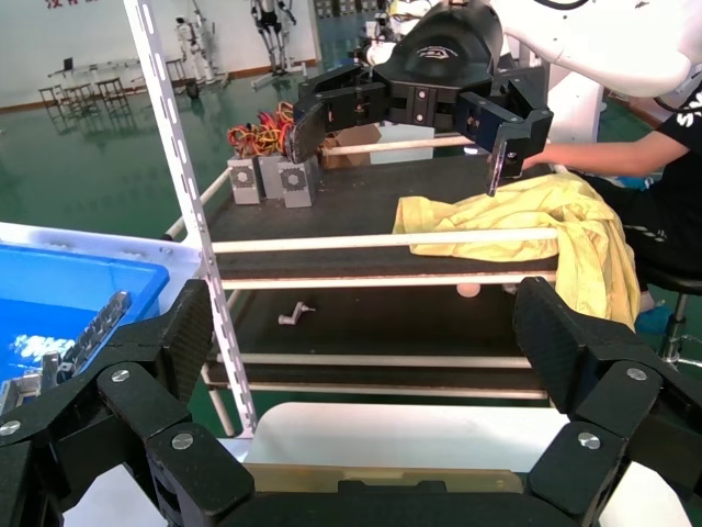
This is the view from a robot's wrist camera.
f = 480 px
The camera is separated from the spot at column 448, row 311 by 61.8 inches.
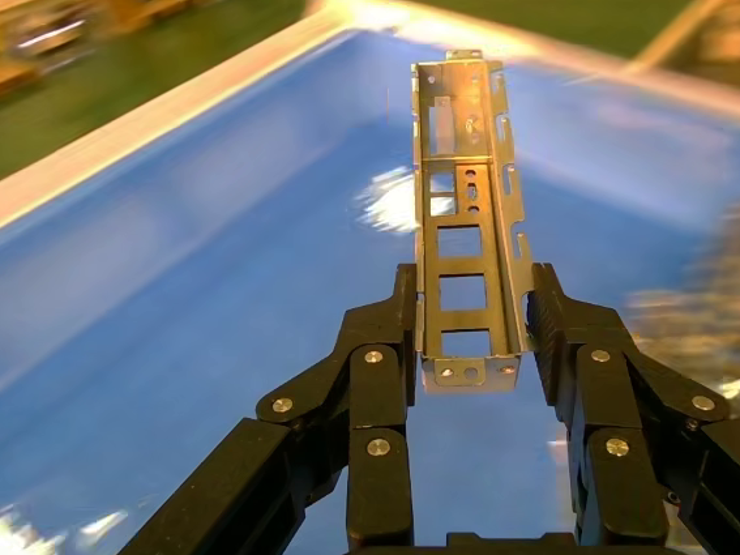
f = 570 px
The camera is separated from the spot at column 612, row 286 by 12.2 inches.
